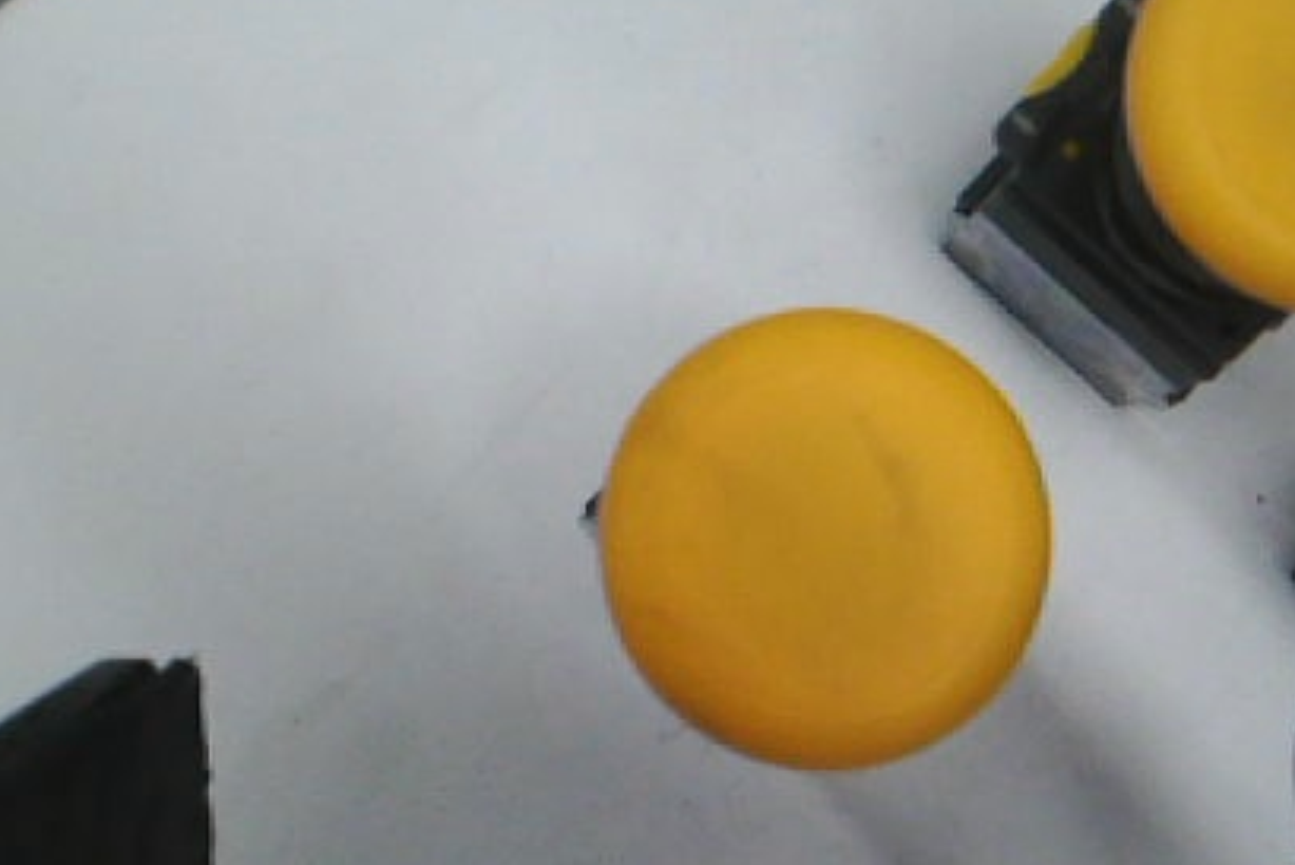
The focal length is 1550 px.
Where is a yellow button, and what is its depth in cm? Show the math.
Position in the image: (831, 537)
Edges: (664, 377), (989, 701)
Apparent size = sqrt((989 - 664)^2 + (701 - 377)^2) = 459 px
Physical size: about 3.8 cm
Distance from the camera = focal length * physical size / apparent size = 1550 * 3.8 / 459 = 12.8 cm
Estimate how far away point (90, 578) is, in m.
0.20
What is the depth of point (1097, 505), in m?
0.20
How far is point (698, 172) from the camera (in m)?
0.21
